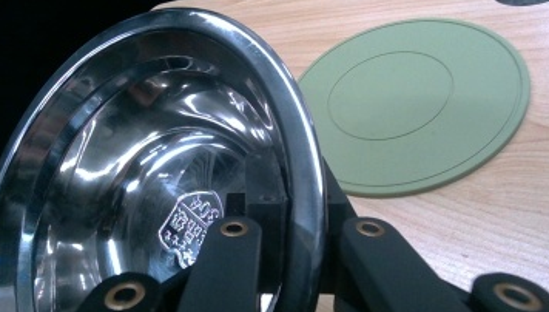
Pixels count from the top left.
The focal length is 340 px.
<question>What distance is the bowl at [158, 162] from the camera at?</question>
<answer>146 millimeters.</answer>
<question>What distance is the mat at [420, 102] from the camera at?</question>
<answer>229 millimeters.</answer>
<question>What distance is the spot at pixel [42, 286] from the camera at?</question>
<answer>122 millimeters.</answer>
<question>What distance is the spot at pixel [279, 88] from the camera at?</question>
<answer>82 millimeters.</answer>
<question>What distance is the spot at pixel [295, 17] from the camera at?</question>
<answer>362 millimeters.</answer>
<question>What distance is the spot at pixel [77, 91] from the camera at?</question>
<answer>130 millimeters.</answer>
